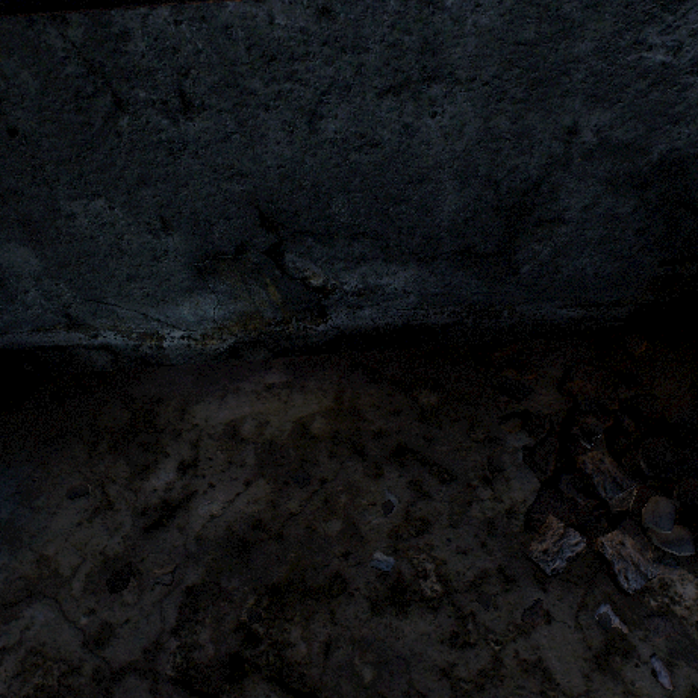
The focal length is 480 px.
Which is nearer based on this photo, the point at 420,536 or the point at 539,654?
the point at 539,654

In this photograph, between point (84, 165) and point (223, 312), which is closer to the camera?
point (84, 165)

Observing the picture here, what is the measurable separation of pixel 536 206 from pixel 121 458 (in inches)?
143

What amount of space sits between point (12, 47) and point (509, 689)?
431 centimetres

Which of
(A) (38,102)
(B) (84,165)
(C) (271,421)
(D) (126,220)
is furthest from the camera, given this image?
(C) (271,421)

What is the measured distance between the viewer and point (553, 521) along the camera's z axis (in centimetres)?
308

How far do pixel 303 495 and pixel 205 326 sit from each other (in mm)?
1647

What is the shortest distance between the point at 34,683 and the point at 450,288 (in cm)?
377

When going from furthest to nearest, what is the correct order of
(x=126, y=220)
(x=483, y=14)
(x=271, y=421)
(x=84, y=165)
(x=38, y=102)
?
(x=271, y=421) → (x=126, y=220) → (x=84, y=165) → (x=38, y=102) → (x=483, y=14)

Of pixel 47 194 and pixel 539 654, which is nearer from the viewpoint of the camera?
pixel 539 654

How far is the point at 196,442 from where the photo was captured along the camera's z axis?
3976 millimetres

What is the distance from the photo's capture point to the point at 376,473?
11.8 ft

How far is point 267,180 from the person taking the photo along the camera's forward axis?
3.20 meters

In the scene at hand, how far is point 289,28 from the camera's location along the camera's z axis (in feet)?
8.49

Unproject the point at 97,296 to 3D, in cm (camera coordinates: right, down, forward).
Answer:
(-189, -39, 395)

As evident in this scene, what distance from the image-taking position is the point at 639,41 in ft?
8.34

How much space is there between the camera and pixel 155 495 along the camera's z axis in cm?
371

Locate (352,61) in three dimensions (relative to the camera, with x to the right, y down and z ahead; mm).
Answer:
(32, -1506, 2681)

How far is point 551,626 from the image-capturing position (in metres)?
2.75

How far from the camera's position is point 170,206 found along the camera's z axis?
336 centimetres

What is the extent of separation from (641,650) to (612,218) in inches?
110

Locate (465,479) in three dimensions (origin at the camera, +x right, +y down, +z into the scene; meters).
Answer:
(0.87, 0.97, 3.46)

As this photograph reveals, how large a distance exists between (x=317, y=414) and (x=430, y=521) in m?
1.29
